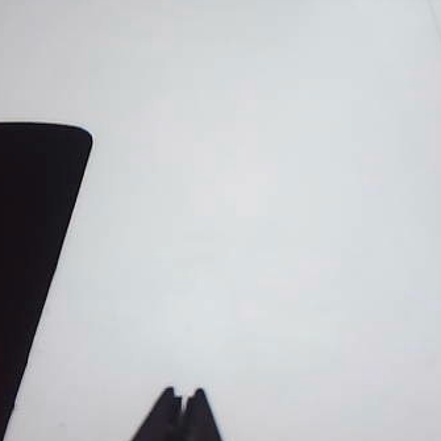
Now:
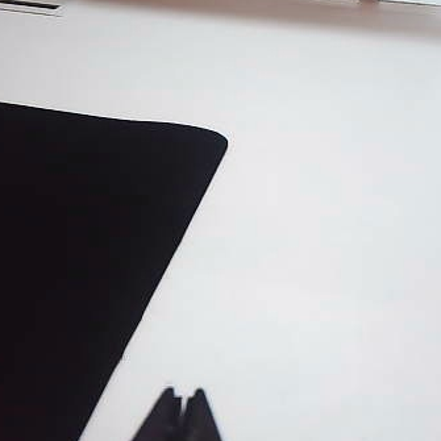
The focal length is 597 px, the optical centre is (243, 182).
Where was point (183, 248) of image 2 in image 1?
[60, 273]
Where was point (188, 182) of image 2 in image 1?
[57, 193]
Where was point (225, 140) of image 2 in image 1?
[89, 135]
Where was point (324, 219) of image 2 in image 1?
[193, 217]
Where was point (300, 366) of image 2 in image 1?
[181, 383]
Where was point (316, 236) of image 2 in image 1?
[187, 238]
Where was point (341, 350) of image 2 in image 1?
[216, 359]
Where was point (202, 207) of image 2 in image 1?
[74, 221]
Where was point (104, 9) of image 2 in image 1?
out of view
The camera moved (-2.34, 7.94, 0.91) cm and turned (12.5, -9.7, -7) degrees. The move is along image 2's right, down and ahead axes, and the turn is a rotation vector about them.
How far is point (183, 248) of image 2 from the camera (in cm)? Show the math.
Same point in image 1: (60, 273)
Lens distortion: small
Without the rotation = (60, 273) rotated by (-12.5, 9.7, 7) degrees = (142, 389)
Disparity in y = 389 − 248 = 141 px
Pixels from centre = 389 − 182 = 207 px
Depth = (focal length × move down − pixels from centre × move ahead) / disparity = (597 × 7.94 − 207 × 0.91) / 141 = (4740.18 − 188.37) / 141 = 4551.81 / 141 = 32.3 cm
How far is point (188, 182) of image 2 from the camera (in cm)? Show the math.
Same point in image 1: (57, 193)
Lens distortion: small
Without the rotation = (57, 193) rotated by (-12.5, 9.7, 7) degrees = (152, 306)
Disparity in y = 306 − 182 = 124 px
Pixels from centre = 306 − 182 = 124 px
Depth = (focal length × move down − pixels from centre × move ahead) / disparity = (597 × 7.94 − 124 × 0.91) / 124 = (4740.18 − 112.84) / 124 = 4627.34 / 124 = 37.3 cm
